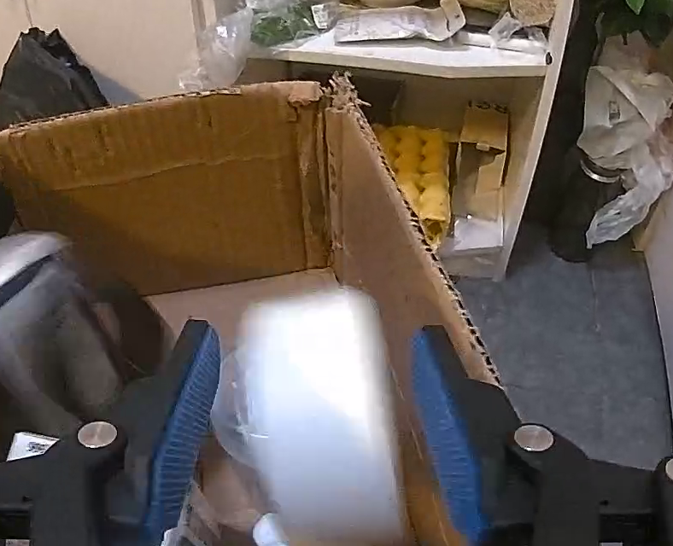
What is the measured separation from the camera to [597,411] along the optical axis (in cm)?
81.2

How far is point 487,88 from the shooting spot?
41.06 inches

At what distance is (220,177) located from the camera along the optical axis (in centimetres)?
30.2

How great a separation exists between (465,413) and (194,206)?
0.842 ft

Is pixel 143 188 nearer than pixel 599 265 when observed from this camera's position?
Yes

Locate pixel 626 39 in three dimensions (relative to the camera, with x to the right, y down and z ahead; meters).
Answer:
(0.498, -0.375, 0.732)

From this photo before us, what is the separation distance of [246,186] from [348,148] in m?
0.07

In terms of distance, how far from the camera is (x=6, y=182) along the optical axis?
0.27 m

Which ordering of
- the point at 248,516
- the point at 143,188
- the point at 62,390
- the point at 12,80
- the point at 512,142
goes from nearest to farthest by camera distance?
the point at 62,390
the point at 248,516
the point at 143,188
the point at 12,80
the point at 512,142

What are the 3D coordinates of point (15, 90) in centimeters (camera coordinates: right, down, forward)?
(-50.8, -27.3, 68.6)

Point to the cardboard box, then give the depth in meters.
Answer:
[180, 182], 0.298 meters

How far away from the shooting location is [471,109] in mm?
1044

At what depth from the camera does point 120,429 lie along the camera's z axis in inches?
3.15

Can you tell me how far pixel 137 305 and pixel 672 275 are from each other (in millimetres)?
936

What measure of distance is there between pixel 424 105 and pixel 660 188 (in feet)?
1.69

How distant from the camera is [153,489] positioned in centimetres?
7.1

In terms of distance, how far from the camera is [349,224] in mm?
301

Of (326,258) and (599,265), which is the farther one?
(599,265)
